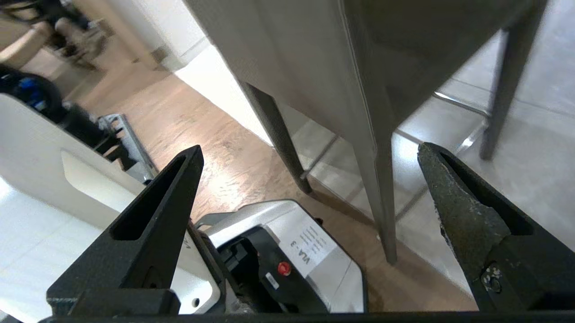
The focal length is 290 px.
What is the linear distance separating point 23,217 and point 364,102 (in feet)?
0.964

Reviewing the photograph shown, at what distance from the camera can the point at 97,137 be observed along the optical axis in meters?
0.554

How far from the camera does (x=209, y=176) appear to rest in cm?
119.6

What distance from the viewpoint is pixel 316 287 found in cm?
60.0

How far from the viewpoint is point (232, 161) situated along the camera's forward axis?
1191 mm

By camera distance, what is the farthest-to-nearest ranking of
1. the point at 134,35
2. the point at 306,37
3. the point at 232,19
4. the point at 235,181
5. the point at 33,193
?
the point at 134,35 → the point at 235,181 → the point at 232,19 → the point at 306,37 → the point at 33,193

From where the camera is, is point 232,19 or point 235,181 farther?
point 235,181

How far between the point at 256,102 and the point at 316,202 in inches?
17.74

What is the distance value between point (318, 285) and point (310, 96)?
0.411 metres

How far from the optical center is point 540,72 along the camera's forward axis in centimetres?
95.6

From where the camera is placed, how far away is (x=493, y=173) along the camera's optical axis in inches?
32.51

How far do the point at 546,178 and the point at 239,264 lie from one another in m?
0.843

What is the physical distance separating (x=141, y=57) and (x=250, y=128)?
1.029m

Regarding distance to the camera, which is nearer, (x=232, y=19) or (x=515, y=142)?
(x=232, y=19)

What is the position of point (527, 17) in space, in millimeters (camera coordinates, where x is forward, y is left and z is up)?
(467, -385, 233)

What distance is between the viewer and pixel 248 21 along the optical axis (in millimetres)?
334

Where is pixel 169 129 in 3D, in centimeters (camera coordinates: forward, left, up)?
(146.3, 60.3, 16.2)

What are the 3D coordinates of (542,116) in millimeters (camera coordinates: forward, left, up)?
(871, -766, 137)

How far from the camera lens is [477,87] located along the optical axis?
100.2cm

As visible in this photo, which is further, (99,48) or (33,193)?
(99,48)

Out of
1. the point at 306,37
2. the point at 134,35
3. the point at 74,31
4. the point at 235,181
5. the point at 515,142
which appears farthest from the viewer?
the point at 74,31

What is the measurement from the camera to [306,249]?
0.653 m

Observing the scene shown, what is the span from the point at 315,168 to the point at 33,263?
34.56 inches
